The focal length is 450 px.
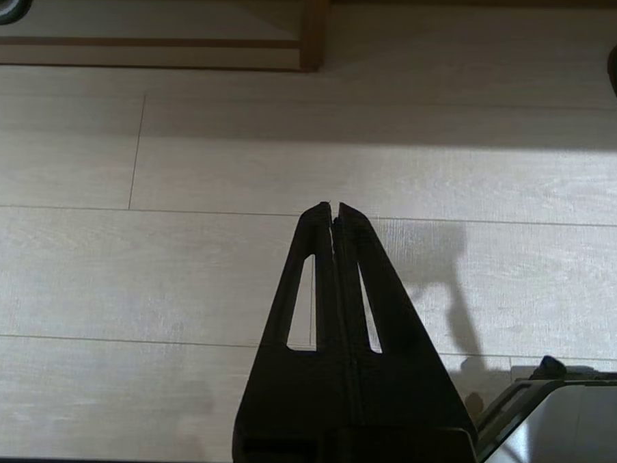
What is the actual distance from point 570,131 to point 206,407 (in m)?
0.70

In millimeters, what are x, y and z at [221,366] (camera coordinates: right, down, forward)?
(-126, 194, 632)

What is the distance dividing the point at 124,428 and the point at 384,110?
2.036 ft

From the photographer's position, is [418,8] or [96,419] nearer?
[96,419]

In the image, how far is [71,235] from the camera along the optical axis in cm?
67.7

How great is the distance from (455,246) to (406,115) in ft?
0.74

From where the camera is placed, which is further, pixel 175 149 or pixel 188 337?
pixel 175 149

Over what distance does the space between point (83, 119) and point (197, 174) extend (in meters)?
0.22

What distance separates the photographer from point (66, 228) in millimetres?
679

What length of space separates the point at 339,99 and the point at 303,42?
109 millimetres

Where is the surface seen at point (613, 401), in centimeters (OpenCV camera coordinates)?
(26.3, 14.7, 39.0)

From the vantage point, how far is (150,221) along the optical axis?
68.4 cm

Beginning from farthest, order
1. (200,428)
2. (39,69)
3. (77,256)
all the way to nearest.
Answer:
1. (39,69)
2. (77,256)
3. (200,428)

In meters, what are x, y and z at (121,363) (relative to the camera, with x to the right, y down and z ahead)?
(-0.271, 0.191, 0.631)

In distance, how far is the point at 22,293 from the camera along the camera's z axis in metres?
0.65

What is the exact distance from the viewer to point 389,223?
686mm

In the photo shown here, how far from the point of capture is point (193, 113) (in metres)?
0.73

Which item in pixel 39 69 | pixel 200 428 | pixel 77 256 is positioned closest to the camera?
pixel 200 428

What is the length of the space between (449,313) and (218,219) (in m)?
0.37

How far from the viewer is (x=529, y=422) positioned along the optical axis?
38.7cm

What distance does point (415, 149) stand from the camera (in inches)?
28.24

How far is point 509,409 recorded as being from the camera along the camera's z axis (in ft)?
1.37

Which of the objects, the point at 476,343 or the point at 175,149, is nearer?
the point at 476,343
